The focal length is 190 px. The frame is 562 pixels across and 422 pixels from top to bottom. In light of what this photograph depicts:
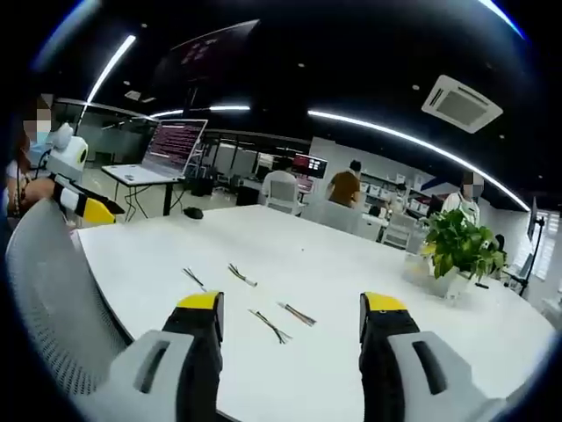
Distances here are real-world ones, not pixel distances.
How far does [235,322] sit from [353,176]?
8.496ft

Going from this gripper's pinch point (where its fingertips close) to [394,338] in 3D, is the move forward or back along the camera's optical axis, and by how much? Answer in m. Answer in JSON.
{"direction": "back", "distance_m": 0.074}

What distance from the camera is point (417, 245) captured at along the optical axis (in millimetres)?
2247

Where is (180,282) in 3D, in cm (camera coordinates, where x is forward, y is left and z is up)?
(30.1, 21.0, -13.5)

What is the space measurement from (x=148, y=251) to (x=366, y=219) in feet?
10.15

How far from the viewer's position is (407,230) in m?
2.67

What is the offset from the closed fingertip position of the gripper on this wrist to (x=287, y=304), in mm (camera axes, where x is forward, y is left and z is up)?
(215, 11, -128)

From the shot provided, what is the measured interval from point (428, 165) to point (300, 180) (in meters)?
4.06

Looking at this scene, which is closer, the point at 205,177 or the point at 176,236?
the point at 176,236

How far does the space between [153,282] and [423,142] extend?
4.84 meters

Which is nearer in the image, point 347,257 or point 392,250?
point 347,257

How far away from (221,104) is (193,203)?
2783 mm

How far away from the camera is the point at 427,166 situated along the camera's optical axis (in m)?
4.26

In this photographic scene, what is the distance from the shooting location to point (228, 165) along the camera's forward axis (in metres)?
5.30

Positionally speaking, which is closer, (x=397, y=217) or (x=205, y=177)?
(x=397, y=217)

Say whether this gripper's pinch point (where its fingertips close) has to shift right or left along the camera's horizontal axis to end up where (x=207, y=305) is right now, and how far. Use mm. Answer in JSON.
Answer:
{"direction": "left", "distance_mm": 53}

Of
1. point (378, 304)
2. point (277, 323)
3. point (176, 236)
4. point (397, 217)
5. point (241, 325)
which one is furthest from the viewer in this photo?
point (397, 217)

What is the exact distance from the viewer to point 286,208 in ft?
9.11

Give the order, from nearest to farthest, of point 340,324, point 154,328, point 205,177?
point 154,328, point 340,324, point 205,177

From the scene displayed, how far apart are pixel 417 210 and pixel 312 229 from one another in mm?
4901

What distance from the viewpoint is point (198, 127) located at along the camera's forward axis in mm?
626

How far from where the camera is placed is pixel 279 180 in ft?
8.86

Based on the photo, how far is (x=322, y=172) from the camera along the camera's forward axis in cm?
354.8

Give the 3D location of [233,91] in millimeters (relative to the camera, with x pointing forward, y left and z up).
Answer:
(3473, 1257, 2814)

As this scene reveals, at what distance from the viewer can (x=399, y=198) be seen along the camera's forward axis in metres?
4.15

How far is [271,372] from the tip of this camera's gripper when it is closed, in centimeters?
16.6

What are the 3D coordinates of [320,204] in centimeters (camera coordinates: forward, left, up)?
(152.3, -27.8, 7.7)
